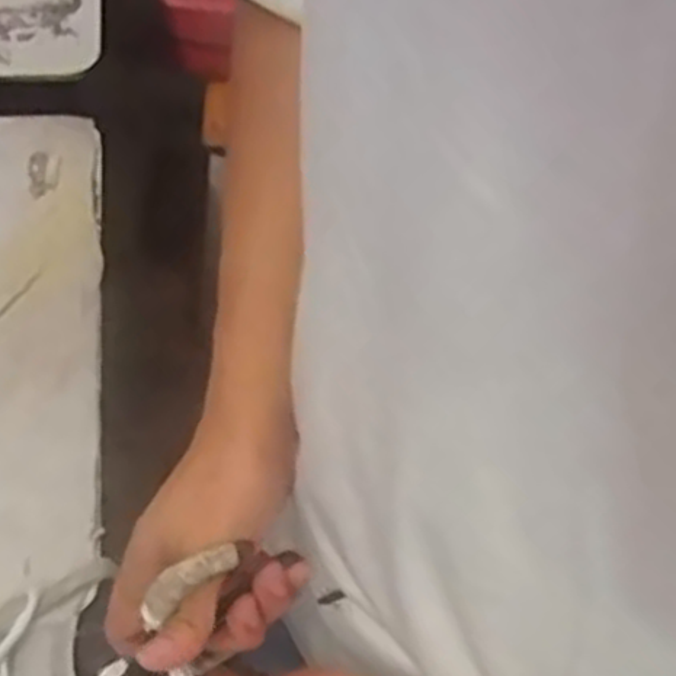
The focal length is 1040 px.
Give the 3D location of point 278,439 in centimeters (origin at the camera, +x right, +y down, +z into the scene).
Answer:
(-2.7, 4.5, 45.3)

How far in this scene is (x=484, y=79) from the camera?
282 mm

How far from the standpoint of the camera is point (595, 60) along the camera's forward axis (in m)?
0.260

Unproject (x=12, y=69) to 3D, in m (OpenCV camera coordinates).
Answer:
(-0.262, -0.217, 0.816)

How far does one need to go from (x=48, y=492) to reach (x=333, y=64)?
0.361 metres

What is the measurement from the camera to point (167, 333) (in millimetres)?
1745

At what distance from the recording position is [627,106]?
0.259 metres

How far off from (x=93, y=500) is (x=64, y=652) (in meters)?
0.092

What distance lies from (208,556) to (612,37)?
26.1 centimetres

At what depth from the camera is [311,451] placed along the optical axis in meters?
0.437

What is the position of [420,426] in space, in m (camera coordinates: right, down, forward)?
(0.027, 0.030, 0.359)

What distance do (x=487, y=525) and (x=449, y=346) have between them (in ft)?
0.215

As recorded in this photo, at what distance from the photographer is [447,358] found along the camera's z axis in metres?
0.338

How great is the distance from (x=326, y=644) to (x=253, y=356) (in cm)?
19.5

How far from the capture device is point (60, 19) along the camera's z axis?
0.849 m

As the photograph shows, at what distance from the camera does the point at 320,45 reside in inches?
14.66

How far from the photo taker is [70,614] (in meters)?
0.579
